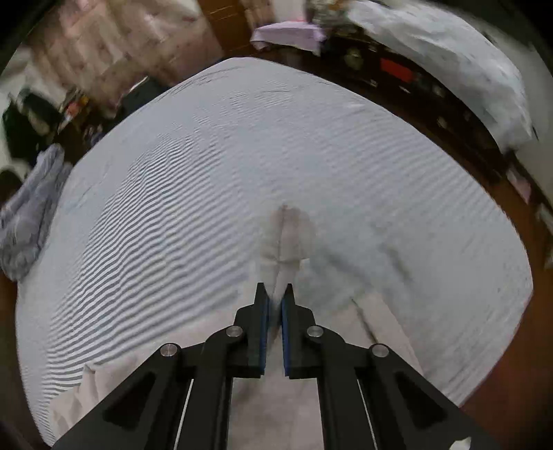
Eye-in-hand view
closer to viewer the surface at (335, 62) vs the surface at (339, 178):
the surface at (339, 178)
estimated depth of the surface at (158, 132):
588 millimeters
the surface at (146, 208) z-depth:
404 millimeters
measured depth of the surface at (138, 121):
745 millimeters
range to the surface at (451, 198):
270 millimeters
